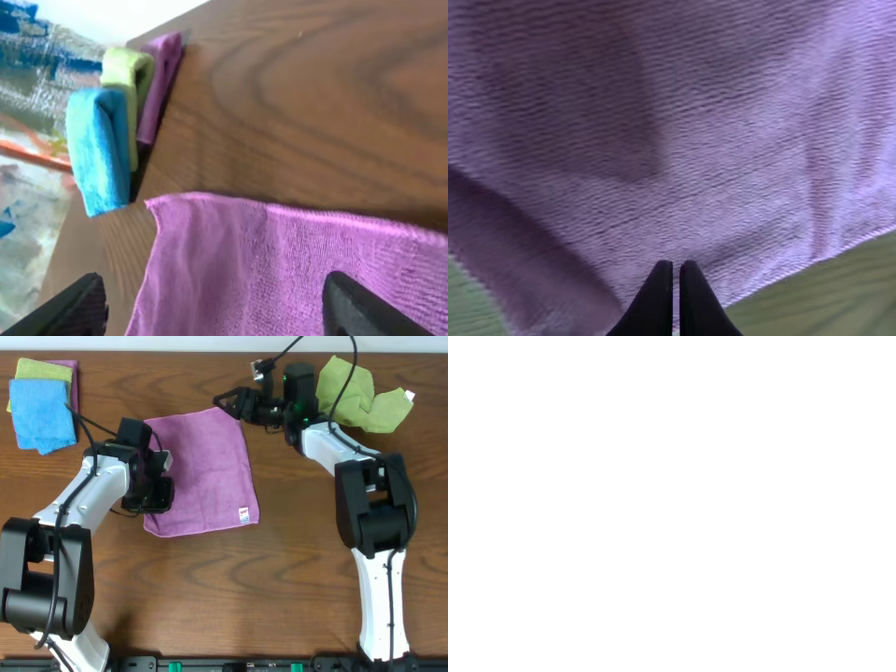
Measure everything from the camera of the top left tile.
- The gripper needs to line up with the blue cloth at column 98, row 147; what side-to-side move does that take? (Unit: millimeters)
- Around 137 mm to the left.
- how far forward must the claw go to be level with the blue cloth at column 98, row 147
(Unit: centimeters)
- 32.0 cm ahead.
